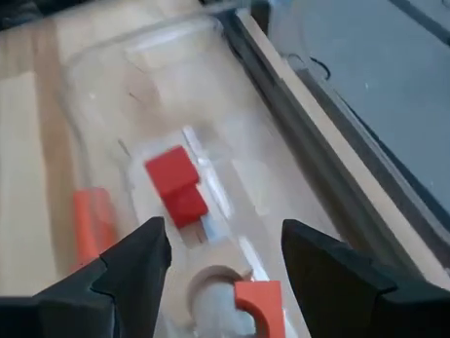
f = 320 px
If a scanner swept across the photo starting from its left edge, which would it reach first, the orange bar or the orange arch block seen at (263, 304)?
Answer: the orange bar
Cropping in from just one edge, from which edge, top or bottom, would the orange bar survive longer than the orange arch block seen at (263, 304)?
Answer: bottom
Mirror the photo across its vertical centre line. From the orange bar, which way is the orange arch block seen at (263, 304) now, right or left?
Answer: left
